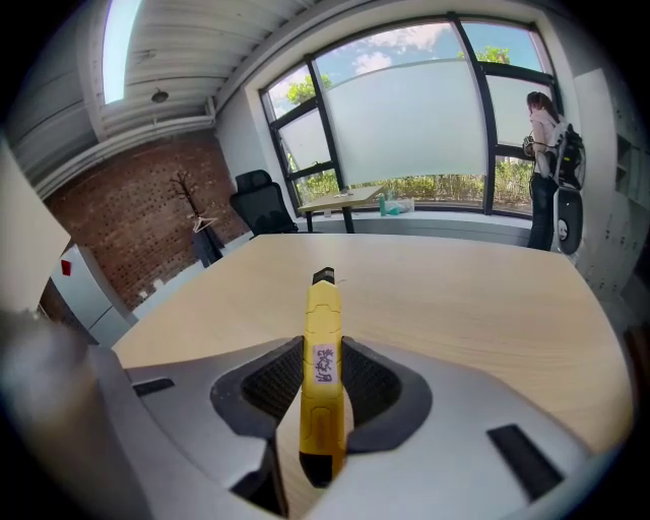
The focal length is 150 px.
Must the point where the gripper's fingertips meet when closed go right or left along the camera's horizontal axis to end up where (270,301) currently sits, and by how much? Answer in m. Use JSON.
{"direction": "left", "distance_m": 0.106}

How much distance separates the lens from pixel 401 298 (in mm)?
263

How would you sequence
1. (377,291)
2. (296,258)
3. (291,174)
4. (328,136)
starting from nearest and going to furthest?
(377,291) → (296,258) → (328,136) → (291,174)

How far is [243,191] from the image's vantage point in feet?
3.81

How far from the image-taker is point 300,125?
5.577 ft

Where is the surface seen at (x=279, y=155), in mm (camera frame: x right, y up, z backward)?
(-646, 1717, -2072)

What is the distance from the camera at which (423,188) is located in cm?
152.0

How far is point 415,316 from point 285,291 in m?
0.27

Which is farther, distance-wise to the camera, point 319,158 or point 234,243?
point 234,243

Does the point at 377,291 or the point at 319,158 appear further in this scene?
the point at 319,158

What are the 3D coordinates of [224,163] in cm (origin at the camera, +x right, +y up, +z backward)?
(-186.1, 199.0, -237.7)

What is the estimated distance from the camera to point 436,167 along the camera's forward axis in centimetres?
130.4

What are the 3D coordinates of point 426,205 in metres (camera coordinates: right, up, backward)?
(1.265, 0.724, -1.584)

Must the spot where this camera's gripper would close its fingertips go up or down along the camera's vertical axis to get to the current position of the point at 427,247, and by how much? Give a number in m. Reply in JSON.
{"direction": "up", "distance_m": 0.102}

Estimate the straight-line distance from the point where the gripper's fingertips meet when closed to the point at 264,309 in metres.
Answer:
0.24

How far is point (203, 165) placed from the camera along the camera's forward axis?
2073mm

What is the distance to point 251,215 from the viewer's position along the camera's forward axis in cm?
124.1

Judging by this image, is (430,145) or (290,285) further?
(430,145)

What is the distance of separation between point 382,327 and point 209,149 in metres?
3.62

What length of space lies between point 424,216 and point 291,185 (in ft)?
6.47

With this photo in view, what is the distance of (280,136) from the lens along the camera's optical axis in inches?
75.35

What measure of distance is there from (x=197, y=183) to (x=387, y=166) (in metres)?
2.99

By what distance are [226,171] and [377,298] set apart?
347.0cm

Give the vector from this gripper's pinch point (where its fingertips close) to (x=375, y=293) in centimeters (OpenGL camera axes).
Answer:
(11.3, -0.1, -18.3)

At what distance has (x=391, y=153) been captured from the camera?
57.72 inches

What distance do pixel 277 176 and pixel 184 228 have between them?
173.1 cm

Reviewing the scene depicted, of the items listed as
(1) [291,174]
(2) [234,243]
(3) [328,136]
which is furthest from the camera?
(2) [234,243]
